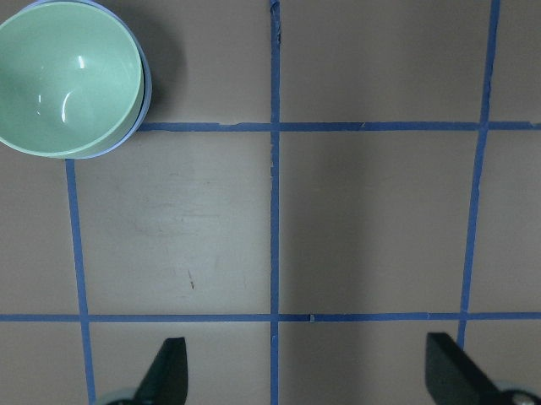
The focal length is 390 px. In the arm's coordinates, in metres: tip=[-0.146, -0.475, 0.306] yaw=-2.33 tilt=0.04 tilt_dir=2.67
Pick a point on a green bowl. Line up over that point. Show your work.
Green bowl: pixel (72, 80)
Going straight down, the gripper lands at: (281, 212)
Gap right in the picture ≈ -0.227 m
Gap up in the picture ≈ 0.157 m
Picture right, in the arm's axes = (cos(yaw), sin(yaw)) = (cos(-2.33), sin(-2.33)) = (-0.688, -0.725)
Picture up, in the arm's axes = (-sin(yaw), cos(yaw)) = (0.725, -0.688)
Move = gap right × picture right + gap up × picture up = -0.227 × (-0.688, -0.725) + 0.157 × (0.725, -0.688) = (0.270, 0.057) m
New position = tip + move = (-0.146, -0.475) + (0.270, 0.057) = (0.124, -0.418) m
Distance to move = √(0.270² + 0.057²) = 0.276 m
Lined up already (within 0.02 m)? 0.276 ≥ 0.02, so no
